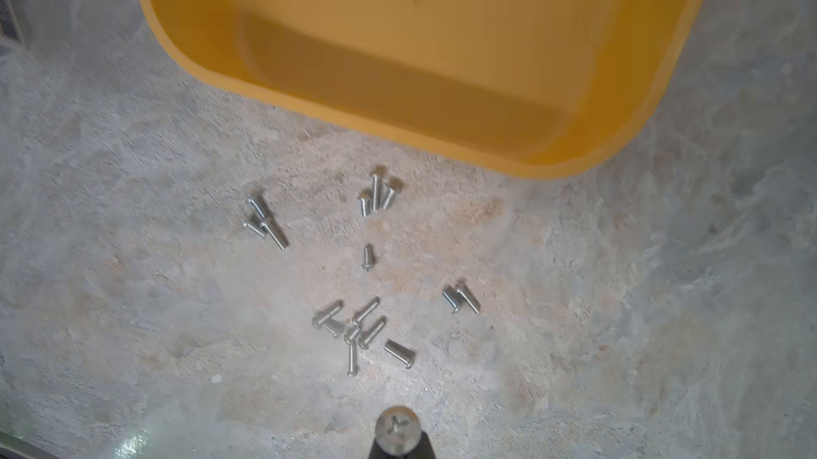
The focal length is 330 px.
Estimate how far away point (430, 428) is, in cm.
24.6
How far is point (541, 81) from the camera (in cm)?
19.9
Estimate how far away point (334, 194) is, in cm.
22.8
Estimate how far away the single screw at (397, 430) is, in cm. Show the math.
Physical size ≈ 1.2 cm
Edge pixels: (376, 420), (419, 441)
Size in pixels = sqrt((419 - 376)^2 + (441 - 420)^2) = 48 px
Distance = focal length * physical size / size in pixels = 330 * 1.2 / 48 = 8.2 cm
